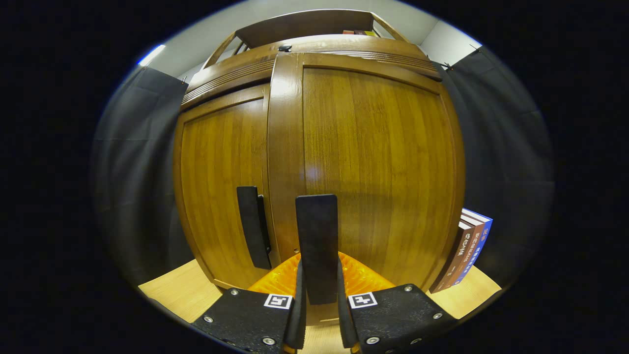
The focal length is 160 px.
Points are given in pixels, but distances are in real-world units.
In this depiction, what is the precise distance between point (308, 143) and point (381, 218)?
0.458ft

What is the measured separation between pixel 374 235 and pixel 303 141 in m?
0.160

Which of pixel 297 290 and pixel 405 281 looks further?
pixel 405 281

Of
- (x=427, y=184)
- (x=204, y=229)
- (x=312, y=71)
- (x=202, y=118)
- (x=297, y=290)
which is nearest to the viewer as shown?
(x=297, y=290)

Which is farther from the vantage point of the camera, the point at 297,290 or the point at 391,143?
the point at 391,143

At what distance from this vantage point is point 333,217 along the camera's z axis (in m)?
0.114

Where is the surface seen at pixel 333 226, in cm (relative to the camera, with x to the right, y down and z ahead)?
(1.4, 3.9, 11.4)

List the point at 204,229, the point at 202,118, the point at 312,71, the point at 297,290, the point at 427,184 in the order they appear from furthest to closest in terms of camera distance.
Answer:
the point at 204,229 → the point at 202,118 → the point at 427,184 → the point at 312,71 → the point at 297,290

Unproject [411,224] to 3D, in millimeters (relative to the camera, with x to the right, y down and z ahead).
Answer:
(139, 72, 190)

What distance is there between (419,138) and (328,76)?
15.5 cm

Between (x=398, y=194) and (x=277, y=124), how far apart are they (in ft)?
0.577

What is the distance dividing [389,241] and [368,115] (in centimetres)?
19.3

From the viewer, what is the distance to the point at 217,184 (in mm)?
243

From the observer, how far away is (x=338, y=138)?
0.559 ft

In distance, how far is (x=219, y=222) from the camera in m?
0.252

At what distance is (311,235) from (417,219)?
173mm

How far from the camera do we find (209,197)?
0.812 ft

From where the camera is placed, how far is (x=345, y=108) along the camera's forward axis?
6.52 inches

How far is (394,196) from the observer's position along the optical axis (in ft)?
0.603

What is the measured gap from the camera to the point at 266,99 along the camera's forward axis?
8.59 inches

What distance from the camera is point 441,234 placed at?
192 mm

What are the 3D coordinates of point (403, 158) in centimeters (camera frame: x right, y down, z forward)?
(11.4, -3.3, 18.0)
